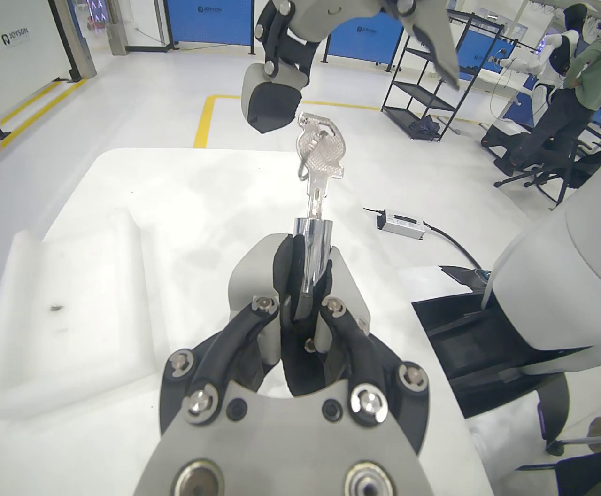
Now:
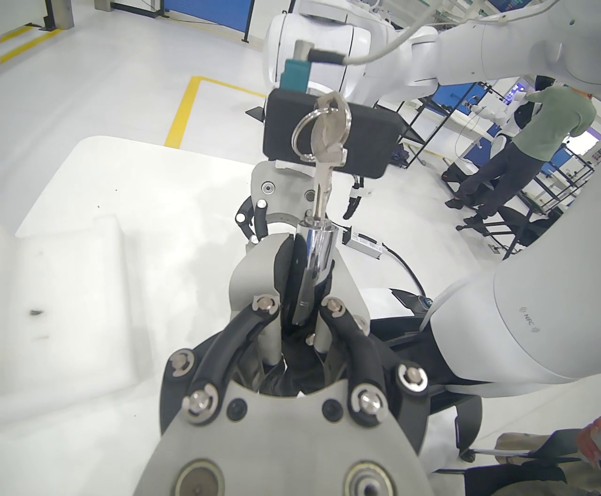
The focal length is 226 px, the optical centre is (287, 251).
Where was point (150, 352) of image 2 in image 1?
[167, 340]
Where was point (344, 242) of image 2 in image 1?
[380, 227]
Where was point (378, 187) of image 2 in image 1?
[409, 165]
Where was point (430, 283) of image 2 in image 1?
[486, 256]
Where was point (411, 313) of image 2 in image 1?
[469, 290]
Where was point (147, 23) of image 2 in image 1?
[160, 57]
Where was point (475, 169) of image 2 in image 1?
[518, 128]
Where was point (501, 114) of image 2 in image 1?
[534, 62]
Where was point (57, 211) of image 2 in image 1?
[78, 217]
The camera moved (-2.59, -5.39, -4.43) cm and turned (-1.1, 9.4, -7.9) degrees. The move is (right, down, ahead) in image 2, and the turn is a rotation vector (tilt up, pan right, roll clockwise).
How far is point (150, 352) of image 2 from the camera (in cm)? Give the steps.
Same point in image 1: (167, 340)
Lens distortion: small
Without the rotation = (167, 340) rotated by (1.1, -9.4, 7.9) degrees = (103, 323)
Parallax in x = 103 - 150 = -47 px
Pixels from centre = 103 - 287 = -184 px
Depth = (focal length × move right - pixels from centre × move ahead) / parallax = (226 × (-2.59) - (-184) × (-4.43)) / (-47) = (-585.34 - 815.12) / (-47) = -1400.46 / (-47) = 29.8 cm
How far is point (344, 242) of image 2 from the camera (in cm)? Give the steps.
Same point in image 1: (380, 227)
Lens distortion: small
Without the rotation = (380, 227) rotated by (1.1, -9.4, 7.9) degrees = (342, 234)
Parallax in y = 234 - 242 = -8 px, too small to triangulate
Depth by eye ≈ 152.0 cm
